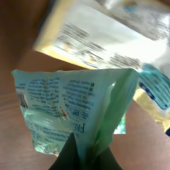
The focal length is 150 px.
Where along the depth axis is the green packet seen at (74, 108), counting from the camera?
Approximately 8.0cm
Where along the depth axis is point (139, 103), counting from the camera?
Approximately 20.2cm
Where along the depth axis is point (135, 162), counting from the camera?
Approximately 29.6cm
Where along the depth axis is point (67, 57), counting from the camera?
Approximately 20.1cm
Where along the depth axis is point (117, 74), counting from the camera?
Approximately 7.3cm
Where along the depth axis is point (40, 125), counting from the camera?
Approximately 11.6cm
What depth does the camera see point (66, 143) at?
Approximately 7.7cm
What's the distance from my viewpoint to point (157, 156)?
Approximately 28.7cm
